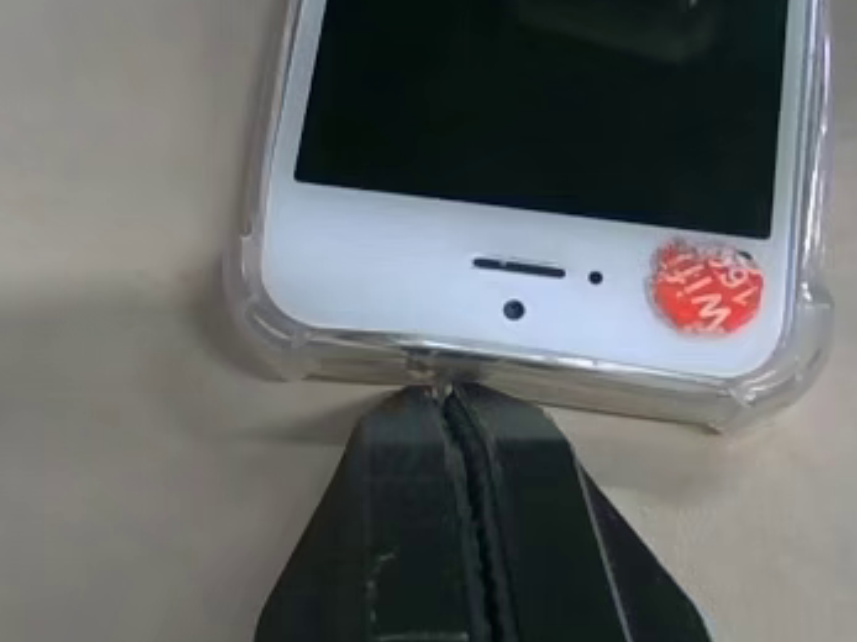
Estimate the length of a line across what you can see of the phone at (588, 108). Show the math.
Real size ≈ 6.2 cm
Edges: (273, 107), (826, 110)
Size in pixels = √((826 − 273)² + (110 − 107)²) = 553 px
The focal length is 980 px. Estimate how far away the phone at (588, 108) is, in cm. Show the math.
Distance from the camera = focal length × real size / size in pixels = 980 × 6.2 / 553 = 11.0 cm
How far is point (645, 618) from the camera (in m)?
0.07
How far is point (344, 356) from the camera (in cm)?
10.2
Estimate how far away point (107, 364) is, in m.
0.11
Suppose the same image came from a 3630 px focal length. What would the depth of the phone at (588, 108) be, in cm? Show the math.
Distance from the camera = focal length × real size / size in pixels = 3630 × 6.2 / 553 = 40.7 cm
